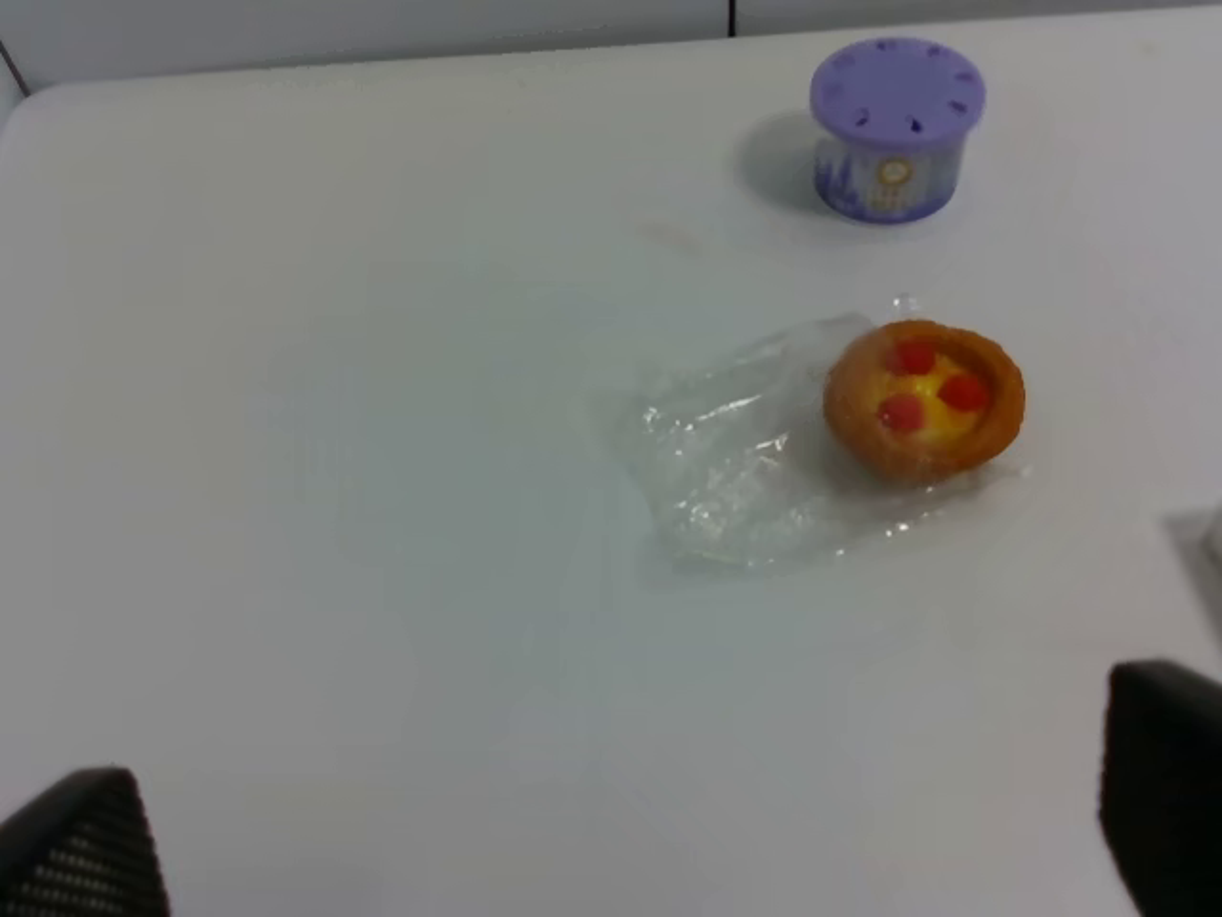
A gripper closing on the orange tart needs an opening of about 0.074 meters.
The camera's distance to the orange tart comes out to 0.444 meters.
